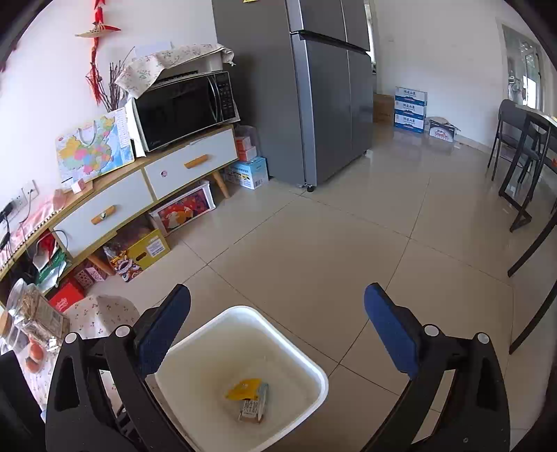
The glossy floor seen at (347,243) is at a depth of 814 millimeters.
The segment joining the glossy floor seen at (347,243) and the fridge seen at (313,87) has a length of 685 millimeters.
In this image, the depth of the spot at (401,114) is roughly 2080 millimeters.
